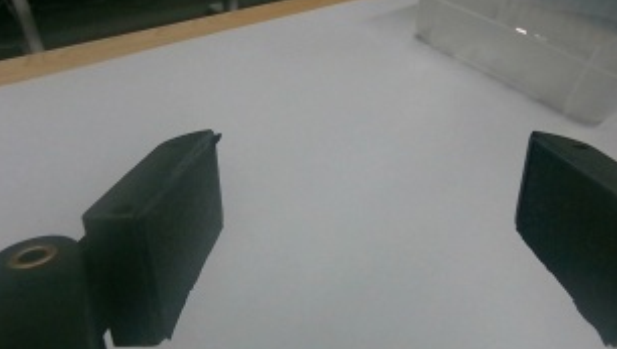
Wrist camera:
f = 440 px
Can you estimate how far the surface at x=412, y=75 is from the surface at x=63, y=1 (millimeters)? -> Roughly 1889 millimeters in a straight line.
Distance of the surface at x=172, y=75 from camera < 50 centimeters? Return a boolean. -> true
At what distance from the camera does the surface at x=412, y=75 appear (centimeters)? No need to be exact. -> 41 centimeters.
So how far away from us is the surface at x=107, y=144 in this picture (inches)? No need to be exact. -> Depth: 12 inches.
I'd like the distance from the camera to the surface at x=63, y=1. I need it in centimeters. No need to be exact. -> Maybe 183 centimeters.
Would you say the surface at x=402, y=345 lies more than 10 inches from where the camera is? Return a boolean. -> false
